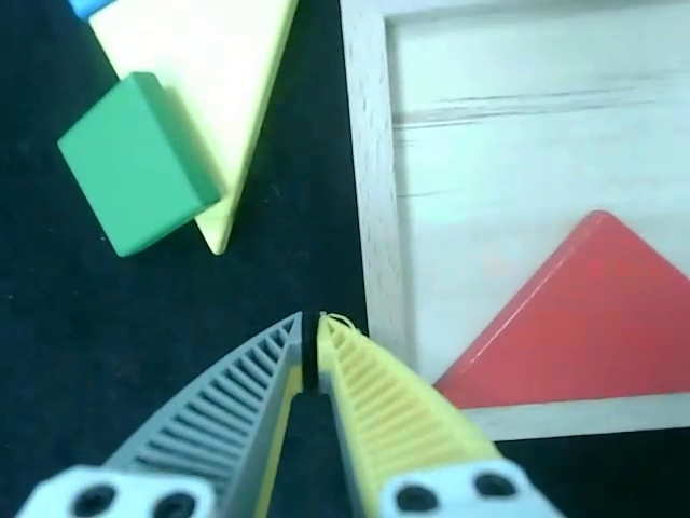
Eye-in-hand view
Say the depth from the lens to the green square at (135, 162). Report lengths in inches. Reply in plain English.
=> The green square at (135, 162) lies at roughly 4.7 in from the camera.
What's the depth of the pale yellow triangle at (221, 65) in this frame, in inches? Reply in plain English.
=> The image puts the pale yellow triangle at (221, 65) at a depth of 4.8 in.
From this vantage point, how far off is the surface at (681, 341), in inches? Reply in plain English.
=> From the lens, the surface at (681, 341) is about 4.9 in away.
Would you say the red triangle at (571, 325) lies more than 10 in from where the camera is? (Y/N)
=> N
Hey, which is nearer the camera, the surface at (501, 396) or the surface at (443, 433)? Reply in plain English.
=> Between the surface at (501, 396) and the surface at (443, 433), the one that comes first in depth is the surface at (443, 433).
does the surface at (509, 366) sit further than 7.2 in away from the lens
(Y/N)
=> N
